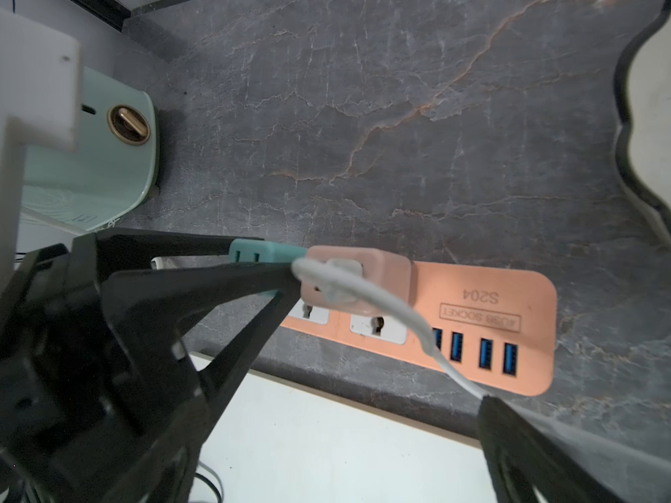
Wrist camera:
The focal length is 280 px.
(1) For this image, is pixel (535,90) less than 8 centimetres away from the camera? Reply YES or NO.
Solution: NO.
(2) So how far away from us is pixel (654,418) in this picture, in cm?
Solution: The camera is 12.1 centimetres from pixel (654,418).
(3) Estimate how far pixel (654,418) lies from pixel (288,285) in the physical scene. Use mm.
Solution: The distance is about 173 millimetres.
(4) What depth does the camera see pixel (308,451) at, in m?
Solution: Maybe 0.196 metres.
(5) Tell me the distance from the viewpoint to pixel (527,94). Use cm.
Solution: The camera is 15.5 centimetres from pixel (527,94).
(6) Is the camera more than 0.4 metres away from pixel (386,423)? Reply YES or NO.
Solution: NO.
